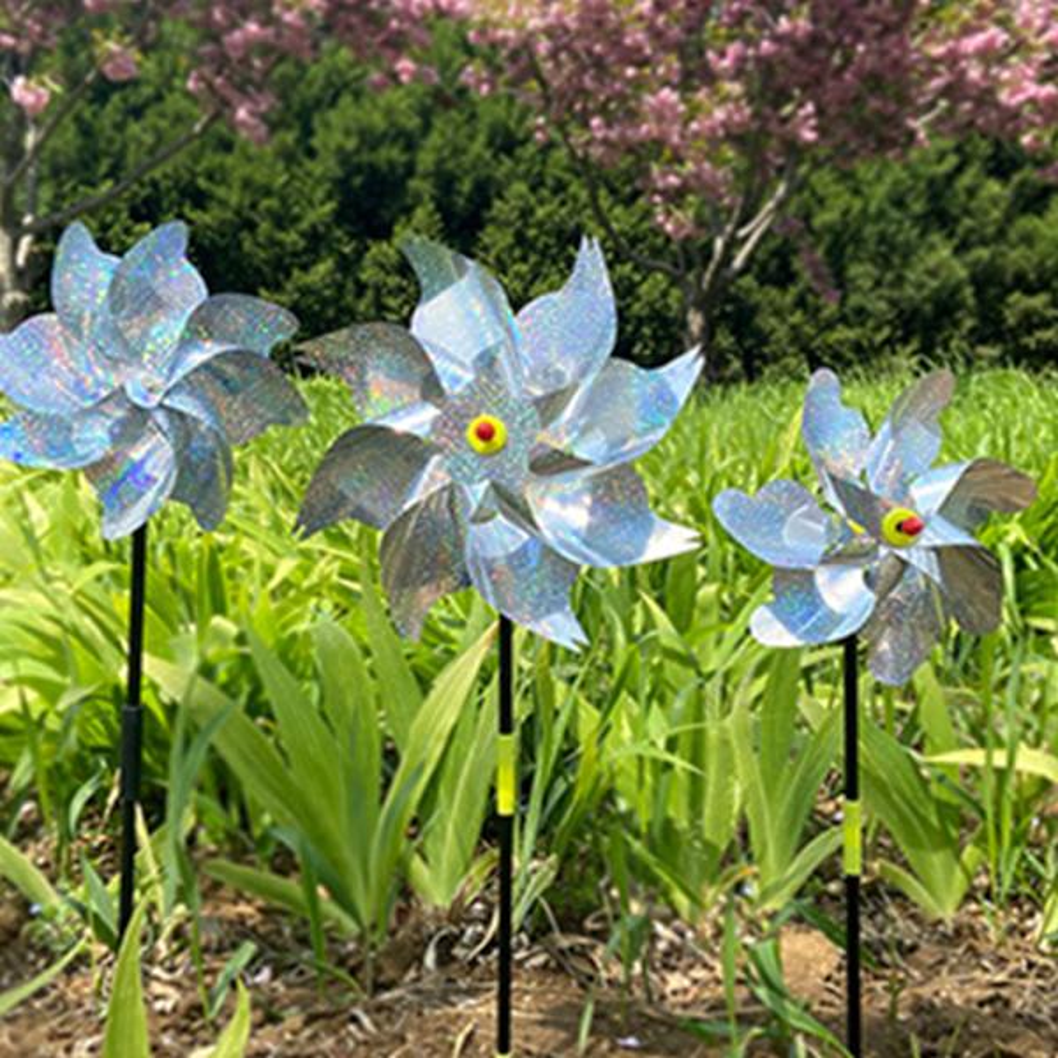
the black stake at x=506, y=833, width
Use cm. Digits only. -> 0.9
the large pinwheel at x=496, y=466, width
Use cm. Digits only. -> 23.6
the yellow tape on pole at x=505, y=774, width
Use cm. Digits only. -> 1.2
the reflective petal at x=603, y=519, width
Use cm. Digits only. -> 6.9
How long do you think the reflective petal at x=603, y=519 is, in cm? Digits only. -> 11.7
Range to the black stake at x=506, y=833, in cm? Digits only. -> 152.6
